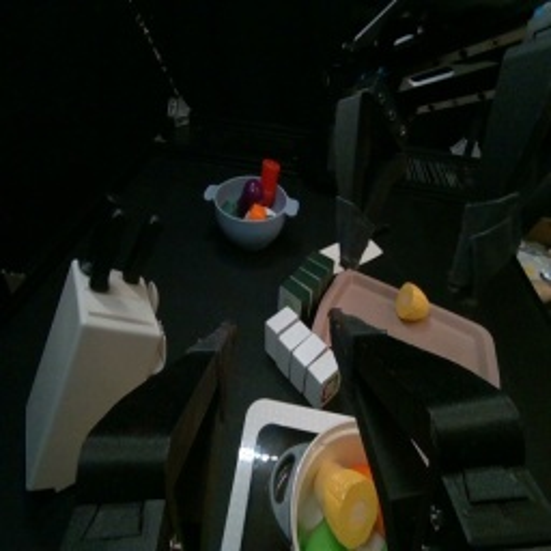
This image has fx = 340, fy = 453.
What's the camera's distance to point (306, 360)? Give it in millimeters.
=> 359
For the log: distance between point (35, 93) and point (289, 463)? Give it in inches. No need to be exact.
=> 19
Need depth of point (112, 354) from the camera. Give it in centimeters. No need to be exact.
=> 26
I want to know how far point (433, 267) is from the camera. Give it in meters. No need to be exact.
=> 0.56
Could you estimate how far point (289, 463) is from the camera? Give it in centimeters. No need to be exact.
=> 24
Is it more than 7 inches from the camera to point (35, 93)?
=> yes
